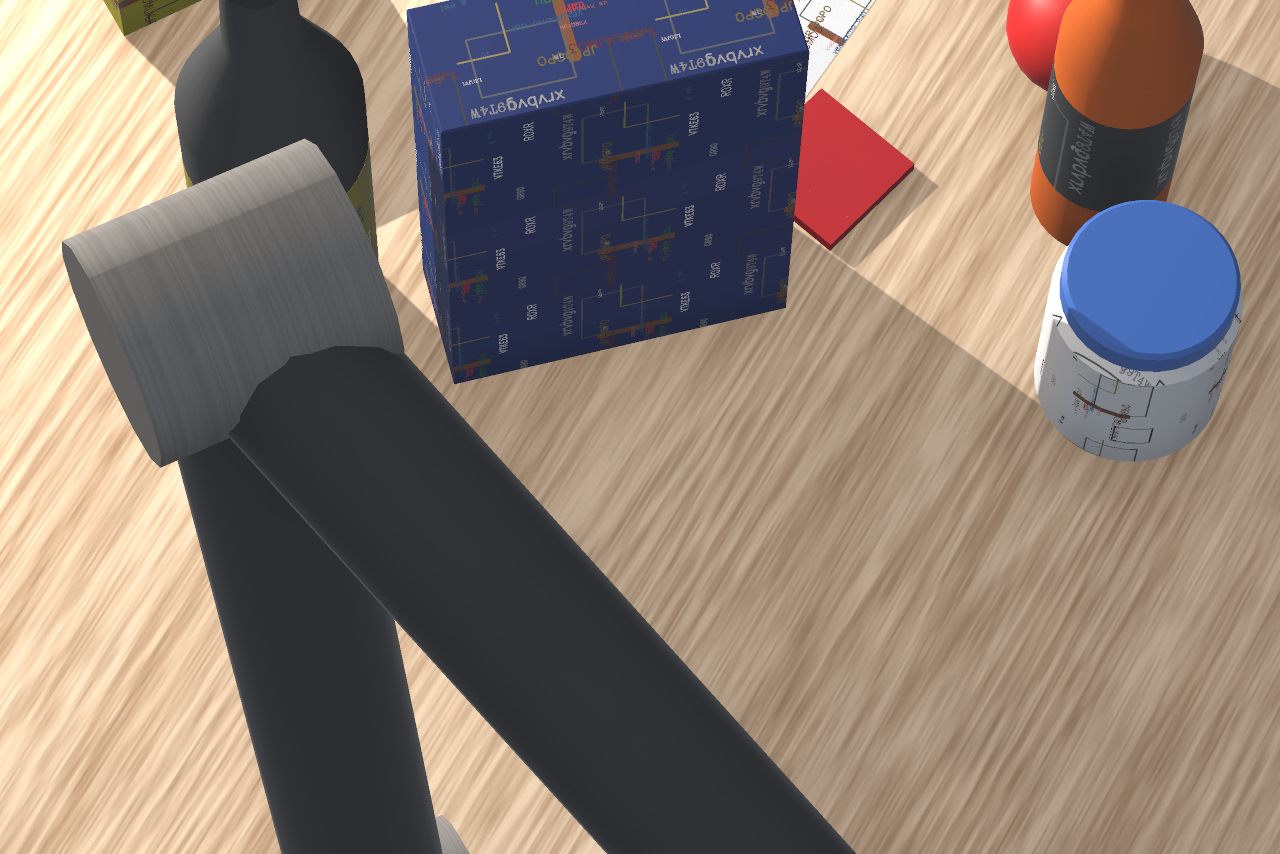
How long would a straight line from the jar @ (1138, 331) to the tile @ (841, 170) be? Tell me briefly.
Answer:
Around 0.19 meters, point to point.
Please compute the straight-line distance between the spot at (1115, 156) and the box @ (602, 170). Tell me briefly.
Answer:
Around 0.23 meters.
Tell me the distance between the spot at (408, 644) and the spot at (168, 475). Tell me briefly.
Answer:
They're about 0.13 meters apart.
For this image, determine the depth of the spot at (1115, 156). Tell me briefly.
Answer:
Maybe 2.00 meters.
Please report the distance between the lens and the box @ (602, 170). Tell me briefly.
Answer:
Roughly 1.90 meters.
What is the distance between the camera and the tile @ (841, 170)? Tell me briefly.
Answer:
Close to 2.09 meters.
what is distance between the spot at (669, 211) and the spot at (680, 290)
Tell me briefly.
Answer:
About 0.08 meters apart.
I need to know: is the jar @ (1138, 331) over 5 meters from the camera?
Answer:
no
